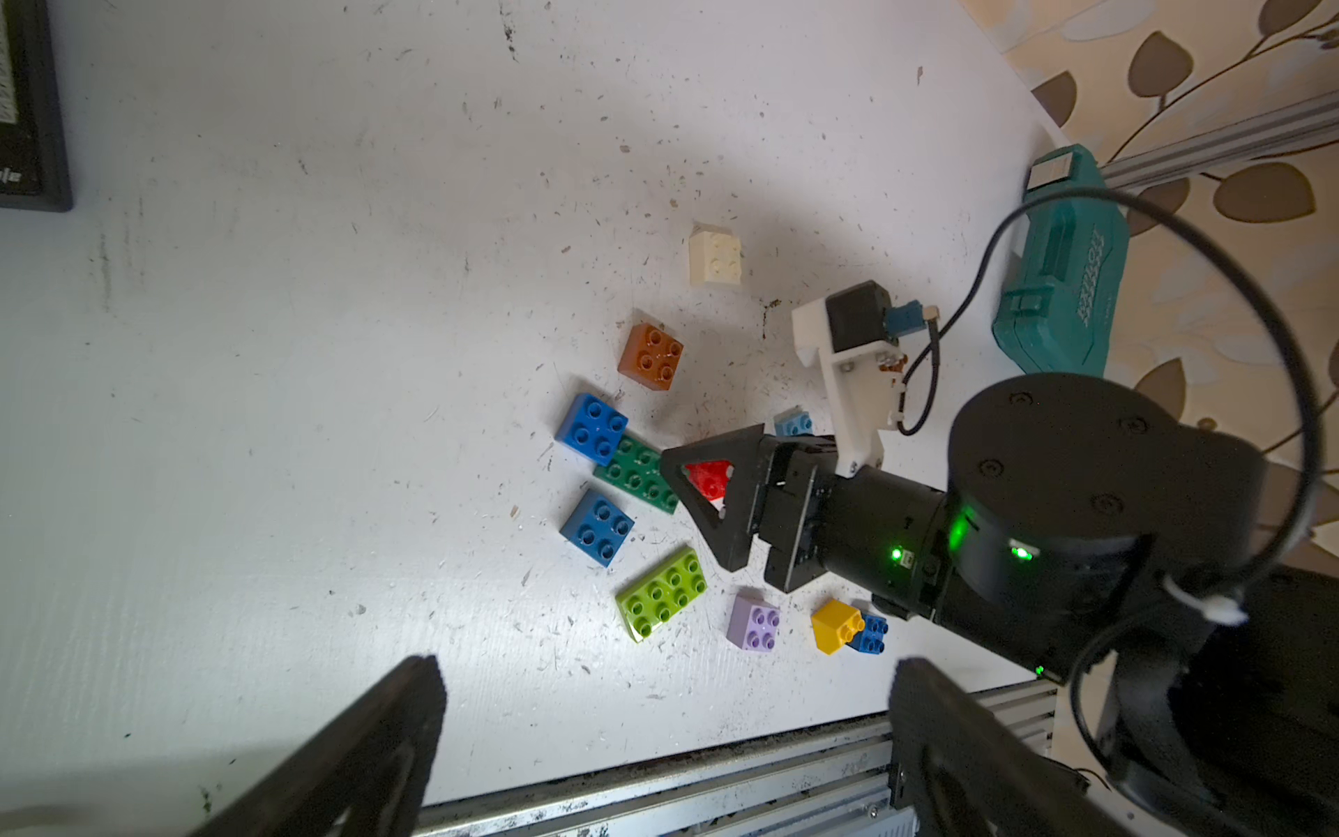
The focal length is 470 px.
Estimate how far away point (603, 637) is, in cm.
30.7
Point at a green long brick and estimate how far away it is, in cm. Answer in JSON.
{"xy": [671, 585], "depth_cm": 32.0}
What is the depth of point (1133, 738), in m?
0.15
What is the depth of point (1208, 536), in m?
0.12
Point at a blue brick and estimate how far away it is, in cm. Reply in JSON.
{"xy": [593, 428], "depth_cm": 28.3}
